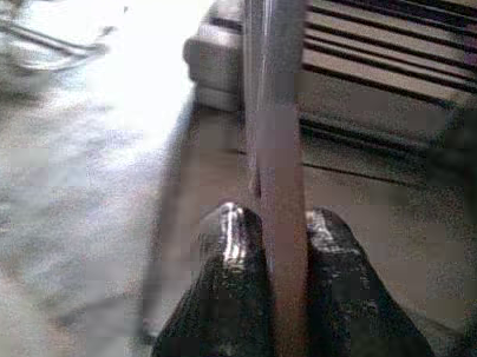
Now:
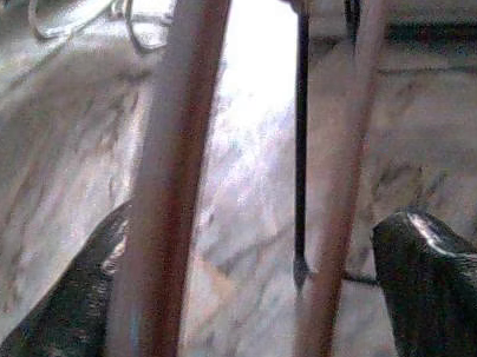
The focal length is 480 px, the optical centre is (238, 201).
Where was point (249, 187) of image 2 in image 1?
[104, 239]
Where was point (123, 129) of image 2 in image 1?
out of view
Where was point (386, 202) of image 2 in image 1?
hidden
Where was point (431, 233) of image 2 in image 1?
on the gripper
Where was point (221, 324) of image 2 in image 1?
out of view
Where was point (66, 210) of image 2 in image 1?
out of view
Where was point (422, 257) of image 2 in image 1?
on the gripper
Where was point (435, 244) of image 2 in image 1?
on the gripper
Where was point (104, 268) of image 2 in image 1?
on the gripper
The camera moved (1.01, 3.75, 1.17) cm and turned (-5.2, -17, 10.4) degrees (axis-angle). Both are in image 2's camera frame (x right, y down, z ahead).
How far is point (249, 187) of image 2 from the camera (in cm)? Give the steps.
In image 1: (104, 239)
Lens distortion: small
Without the rotation = (104, 239) rotated by (5.2, 17, -10.4) degrees = (254, 205)
Parallax in y = 205 − 187 = 18 px
Pixels from centre = 205 − 201 = 4 px
Depth = (focal length × move down − pixels from centre × move ahead) ÷ parallax = (480 × 3.75 − 4 × 1.17) ÷ 18 = (1800 − 4.68) ÷ 18 = 1795.32 ÷ 18 = 99.7 cm
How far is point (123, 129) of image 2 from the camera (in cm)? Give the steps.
In image 1: out of view, so can't triangulate
Depth by eye ≈ 122.4 cm
